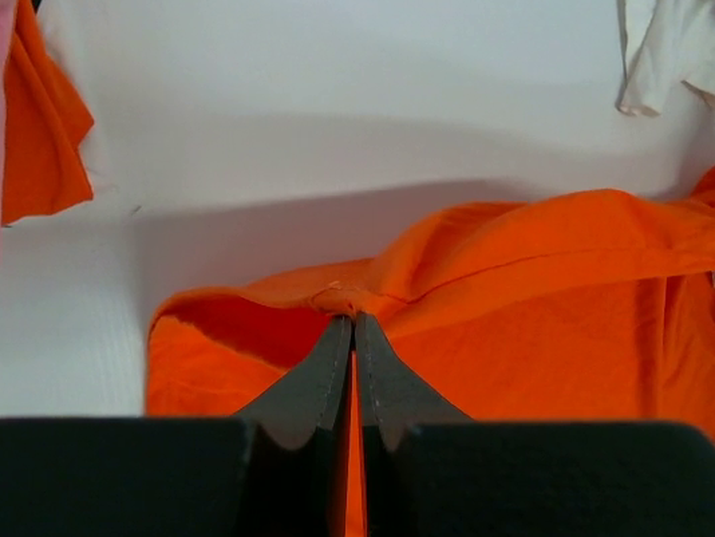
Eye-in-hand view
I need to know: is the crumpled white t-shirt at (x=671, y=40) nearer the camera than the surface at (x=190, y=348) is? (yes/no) no
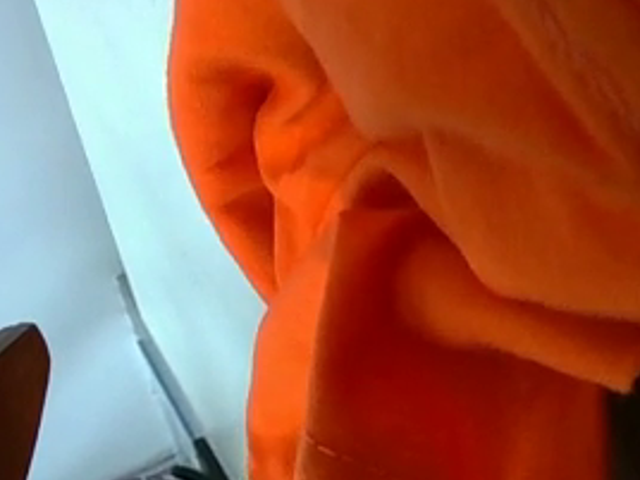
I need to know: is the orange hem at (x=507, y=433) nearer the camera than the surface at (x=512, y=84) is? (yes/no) no
